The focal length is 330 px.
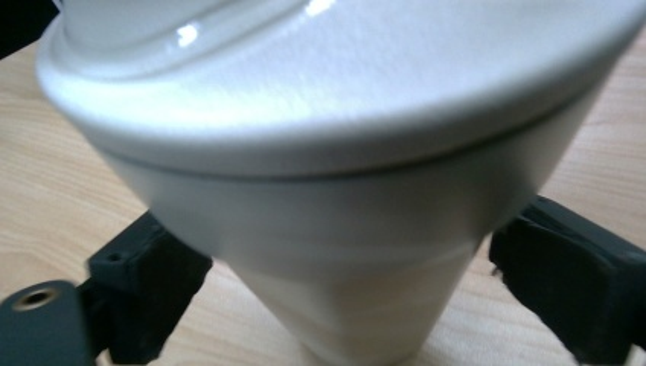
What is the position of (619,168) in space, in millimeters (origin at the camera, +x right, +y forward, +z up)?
(166, 183, 8)

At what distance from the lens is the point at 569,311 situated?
0.067 metres

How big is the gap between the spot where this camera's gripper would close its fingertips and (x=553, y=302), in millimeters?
62

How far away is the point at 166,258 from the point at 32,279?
0.633 ft

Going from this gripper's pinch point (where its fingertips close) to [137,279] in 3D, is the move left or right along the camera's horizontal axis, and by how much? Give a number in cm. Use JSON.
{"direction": "left", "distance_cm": 4.4}

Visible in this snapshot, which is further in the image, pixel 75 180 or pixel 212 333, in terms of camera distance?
pixel 75 180

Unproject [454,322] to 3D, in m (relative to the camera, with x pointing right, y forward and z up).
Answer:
(0.058, 0.145, -0.062)

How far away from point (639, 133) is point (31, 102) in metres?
0.526

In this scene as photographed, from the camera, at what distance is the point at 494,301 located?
0.149m

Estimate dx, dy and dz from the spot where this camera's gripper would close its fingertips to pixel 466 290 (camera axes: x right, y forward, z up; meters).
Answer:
(0.058, 0.041, -0.044)

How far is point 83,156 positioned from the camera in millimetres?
271

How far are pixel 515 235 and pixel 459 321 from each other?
0.085m

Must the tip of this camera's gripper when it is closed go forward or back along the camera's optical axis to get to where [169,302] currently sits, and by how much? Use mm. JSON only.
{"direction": "back", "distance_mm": 39}

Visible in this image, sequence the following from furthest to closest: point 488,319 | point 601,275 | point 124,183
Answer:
point 124,183 > point 488,319 > point 601,275

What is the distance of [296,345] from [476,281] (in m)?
0.089

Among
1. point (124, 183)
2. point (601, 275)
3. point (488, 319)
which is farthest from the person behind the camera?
point (124, 183)

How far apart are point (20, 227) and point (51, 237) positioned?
32mm

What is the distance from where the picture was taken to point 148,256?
0.066 meters

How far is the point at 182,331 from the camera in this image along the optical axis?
0.531 feet

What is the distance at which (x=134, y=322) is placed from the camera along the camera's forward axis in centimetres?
6.4

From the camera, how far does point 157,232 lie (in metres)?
0.070

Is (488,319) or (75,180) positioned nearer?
(488,319)

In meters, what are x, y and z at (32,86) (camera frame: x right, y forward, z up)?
(-0.331, 0.376, 0.110)

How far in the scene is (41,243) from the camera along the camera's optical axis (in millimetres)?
216

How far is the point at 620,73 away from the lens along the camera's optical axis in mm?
234

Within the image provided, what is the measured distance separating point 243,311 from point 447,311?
9.7 cm
